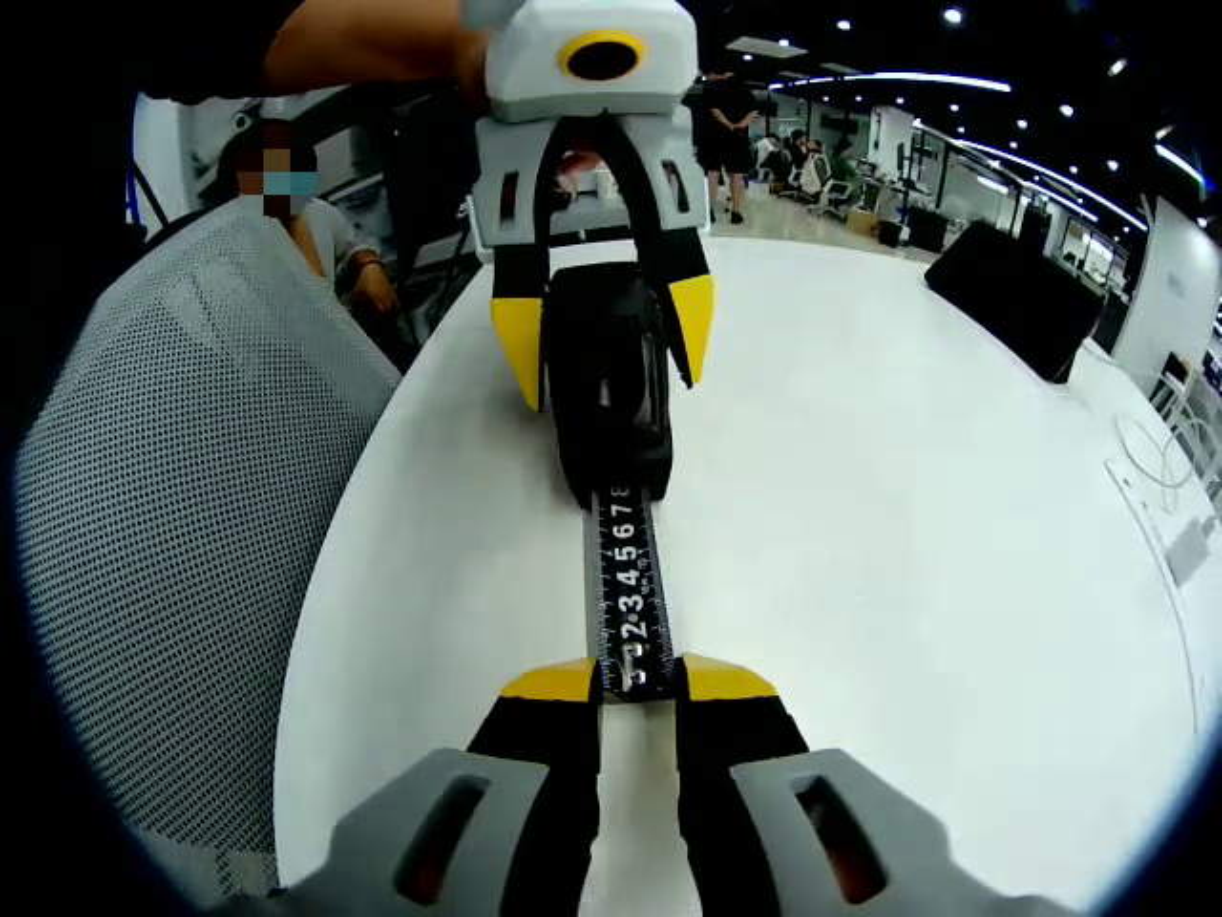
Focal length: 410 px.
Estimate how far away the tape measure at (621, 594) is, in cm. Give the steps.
Physical size ~ 2.2 cm
Edges: (597, 597), (661, 590)
Apparent size = sqrt((661 - 597)**2 + (597 - 590)**2) = 64 px
Depth = focal length * physical size / apparent size = 410 * 2.2 / 64 = 14.1 cm
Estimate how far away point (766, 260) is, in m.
0.40
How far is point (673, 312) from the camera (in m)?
0.16
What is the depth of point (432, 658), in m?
0.13
